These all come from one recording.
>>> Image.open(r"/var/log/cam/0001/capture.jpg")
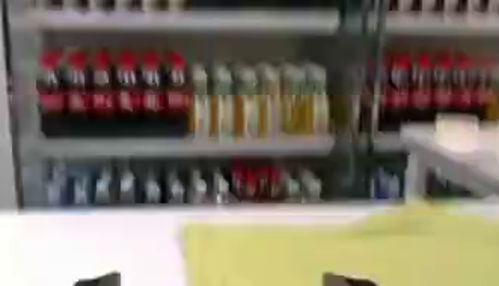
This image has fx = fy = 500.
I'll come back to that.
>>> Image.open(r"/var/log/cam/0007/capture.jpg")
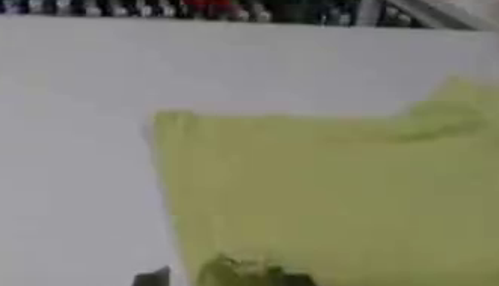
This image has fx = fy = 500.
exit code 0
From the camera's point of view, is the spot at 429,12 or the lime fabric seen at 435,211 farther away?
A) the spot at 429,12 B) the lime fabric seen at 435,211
A
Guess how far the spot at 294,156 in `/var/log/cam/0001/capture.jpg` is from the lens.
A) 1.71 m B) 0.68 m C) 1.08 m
A
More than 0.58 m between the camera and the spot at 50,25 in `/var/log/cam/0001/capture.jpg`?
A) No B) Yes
B
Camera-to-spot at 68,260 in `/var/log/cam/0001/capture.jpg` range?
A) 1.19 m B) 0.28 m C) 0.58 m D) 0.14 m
C
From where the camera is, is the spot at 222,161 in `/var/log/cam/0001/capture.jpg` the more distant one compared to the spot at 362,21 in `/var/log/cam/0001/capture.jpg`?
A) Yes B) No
A
